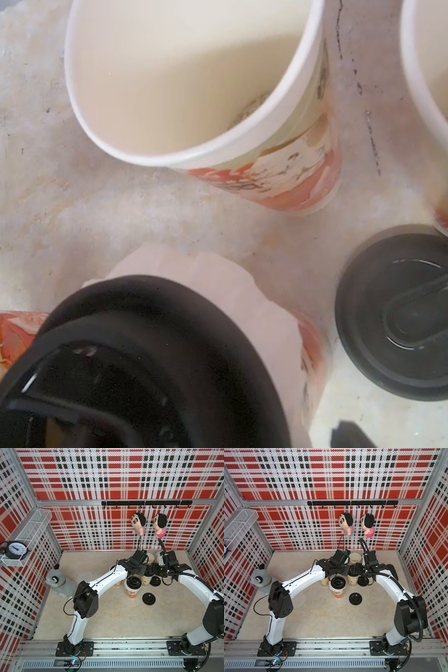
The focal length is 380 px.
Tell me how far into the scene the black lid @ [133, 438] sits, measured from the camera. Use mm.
The z-distance from the camera to the black lid @ [133, 438] is 84 mm.
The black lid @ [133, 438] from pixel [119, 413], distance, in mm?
The segment joining the black lid @ [133, 438] and pixel [119, 413] has a length of 7 mm.
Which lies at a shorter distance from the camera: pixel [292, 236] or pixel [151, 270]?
When pixel [292, 236] and pixel [151, 270] are compared by distance to the camera, the closer is pixel [151, 270].
